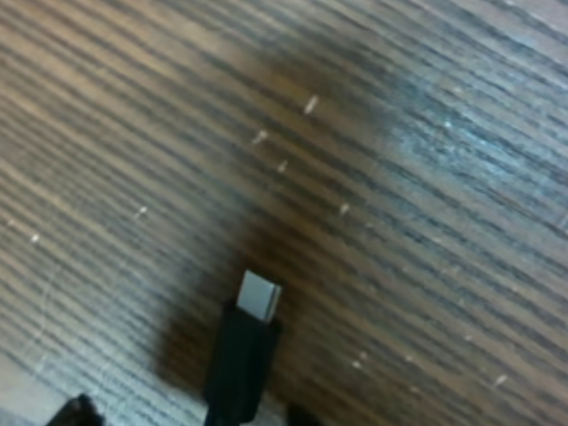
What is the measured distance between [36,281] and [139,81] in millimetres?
48

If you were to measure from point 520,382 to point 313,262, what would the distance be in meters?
0.04

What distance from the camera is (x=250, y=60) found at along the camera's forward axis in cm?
10.4

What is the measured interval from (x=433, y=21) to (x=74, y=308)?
0.09 meters

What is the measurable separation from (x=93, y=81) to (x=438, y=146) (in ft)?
0.22

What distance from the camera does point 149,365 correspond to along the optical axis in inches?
4.39

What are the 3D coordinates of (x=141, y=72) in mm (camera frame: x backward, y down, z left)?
(-106, -27, 28)

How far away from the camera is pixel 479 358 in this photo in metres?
0.11

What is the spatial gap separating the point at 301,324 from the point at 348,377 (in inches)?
0.52

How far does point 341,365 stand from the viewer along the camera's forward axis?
0.355 feet

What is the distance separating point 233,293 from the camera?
10.8cm

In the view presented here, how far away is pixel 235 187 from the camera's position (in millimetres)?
106

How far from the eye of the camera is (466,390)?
0.11 m

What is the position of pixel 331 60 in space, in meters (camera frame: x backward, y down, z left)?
(-0.103, -0.027, -0.008)

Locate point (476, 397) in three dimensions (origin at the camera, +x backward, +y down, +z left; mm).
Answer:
(-107, 34, -35)

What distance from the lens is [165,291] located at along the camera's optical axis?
11.0 cm

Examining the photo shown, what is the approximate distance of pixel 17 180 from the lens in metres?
0.11

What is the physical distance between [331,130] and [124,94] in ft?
0.13
